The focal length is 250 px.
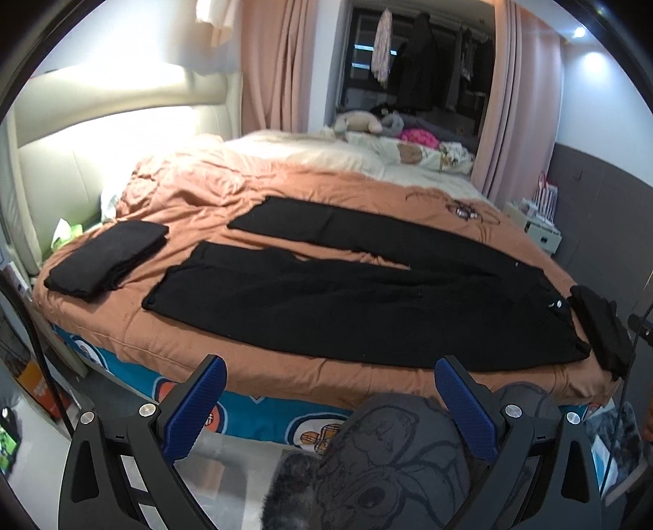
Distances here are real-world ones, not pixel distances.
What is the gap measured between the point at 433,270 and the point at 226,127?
1.665 meters

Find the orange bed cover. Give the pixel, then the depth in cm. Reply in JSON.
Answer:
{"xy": [229, 196], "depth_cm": 73.2}

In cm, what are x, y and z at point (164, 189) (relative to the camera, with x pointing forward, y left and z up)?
(59.7, 48.7, 27.7)

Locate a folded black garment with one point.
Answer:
(106, 257)

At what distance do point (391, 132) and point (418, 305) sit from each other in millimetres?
1670

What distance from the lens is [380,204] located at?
784 mm

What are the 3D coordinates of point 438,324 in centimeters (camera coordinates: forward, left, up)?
(36.9, -17.5, -6.7)

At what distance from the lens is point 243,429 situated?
379 millimetres

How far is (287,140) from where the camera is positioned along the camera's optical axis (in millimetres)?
1310

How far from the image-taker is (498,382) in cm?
28.8

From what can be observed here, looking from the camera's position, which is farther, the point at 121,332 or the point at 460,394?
the point at 121,332

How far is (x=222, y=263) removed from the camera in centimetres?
45.7

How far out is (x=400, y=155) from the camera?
158.7 cm

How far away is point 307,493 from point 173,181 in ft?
3.063

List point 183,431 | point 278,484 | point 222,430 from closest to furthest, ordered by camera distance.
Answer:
point 183,431
point 222,430
point 278,484

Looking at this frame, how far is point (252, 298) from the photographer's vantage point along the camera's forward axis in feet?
1.256

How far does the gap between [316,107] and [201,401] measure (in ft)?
6.150

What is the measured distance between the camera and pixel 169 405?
0.067 metres

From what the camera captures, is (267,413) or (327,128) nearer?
(267,413)
